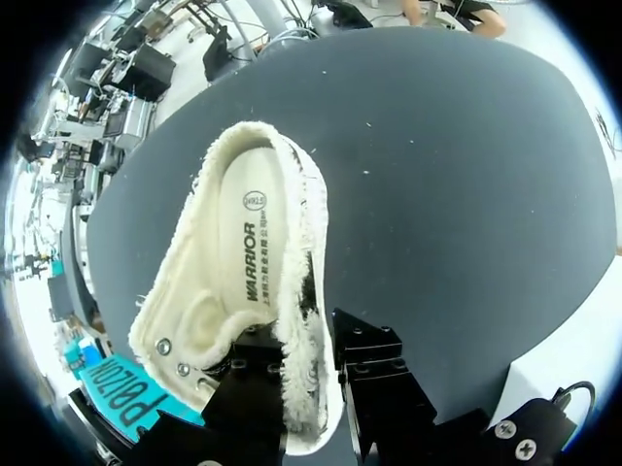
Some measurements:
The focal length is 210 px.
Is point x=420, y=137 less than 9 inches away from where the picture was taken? yep
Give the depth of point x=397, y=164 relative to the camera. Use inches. 4.9 inches from the camera.
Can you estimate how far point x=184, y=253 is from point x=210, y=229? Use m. roughly 0.021 meters
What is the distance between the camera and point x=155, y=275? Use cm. I'd say 18.4 centimeters.
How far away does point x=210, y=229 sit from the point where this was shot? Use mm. 104 millimeters.
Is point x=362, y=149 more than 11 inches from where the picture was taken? nope
